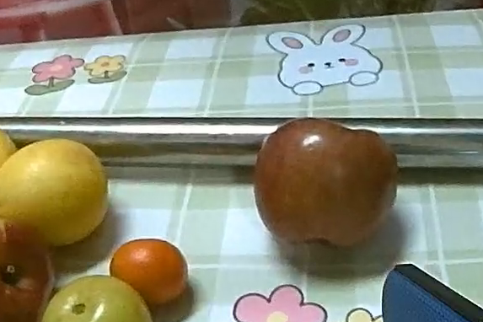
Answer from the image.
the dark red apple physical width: 64 mm
